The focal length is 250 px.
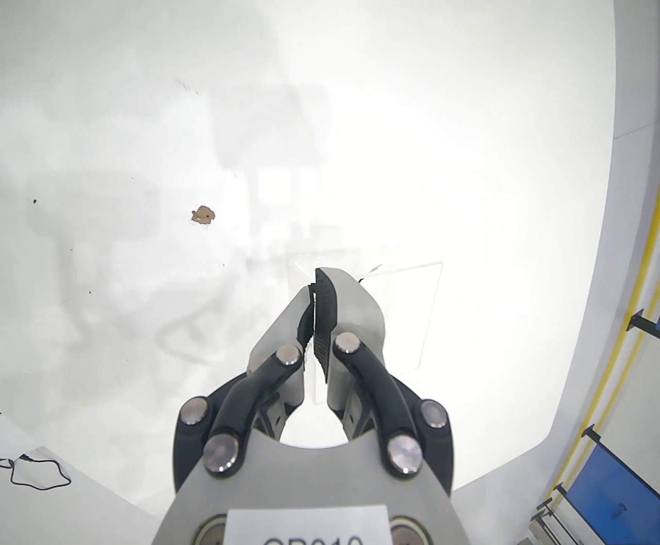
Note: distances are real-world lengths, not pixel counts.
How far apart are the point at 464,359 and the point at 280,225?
248 millimetres

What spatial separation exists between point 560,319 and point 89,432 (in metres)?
0.50

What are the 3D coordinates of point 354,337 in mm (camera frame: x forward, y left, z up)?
(85, -12, -23)

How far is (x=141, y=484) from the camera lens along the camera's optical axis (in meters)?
0.24

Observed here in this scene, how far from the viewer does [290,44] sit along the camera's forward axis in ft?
0.44

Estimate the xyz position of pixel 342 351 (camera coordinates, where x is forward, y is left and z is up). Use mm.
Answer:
(82, -8, -27)

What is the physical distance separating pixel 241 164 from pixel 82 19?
0.10m

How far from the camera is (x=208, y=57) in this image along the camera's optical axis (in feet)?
0.42

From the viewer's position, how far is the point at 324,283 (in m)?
0.11

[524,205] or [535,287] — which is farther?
[535,287]

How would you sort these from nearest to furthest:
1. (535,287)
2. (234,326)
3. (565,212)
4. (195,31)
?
(195,31), (234,326), (565,212), (535,287)

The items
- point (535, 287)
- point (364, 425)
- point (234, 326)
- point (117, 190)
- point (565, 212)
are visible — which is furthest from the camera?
point (535, 287)

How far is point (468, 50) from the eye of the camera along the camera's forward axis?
15.2cm

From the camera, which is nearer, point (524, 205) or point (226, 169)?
point (226, 169)

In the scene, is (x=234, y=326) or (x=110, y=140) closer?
(x=110, y=140)

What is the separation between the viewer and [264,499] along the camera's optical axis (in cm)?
5.0

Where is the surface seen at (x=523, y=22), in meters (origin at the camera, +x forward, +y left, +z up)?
(0.150, -0.144, 0.172)

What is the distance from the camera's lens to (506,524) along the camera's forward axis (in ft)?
8.32

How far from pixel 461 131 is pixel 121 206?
23.2 centimetres

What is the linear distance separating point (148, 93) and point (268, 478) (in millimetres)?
179

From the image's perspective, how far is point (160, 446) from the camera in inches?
8.84

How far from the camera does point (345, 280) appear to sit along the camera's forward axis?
0.354 feet

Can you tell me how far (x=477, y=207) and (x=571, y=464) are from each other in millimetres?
3947
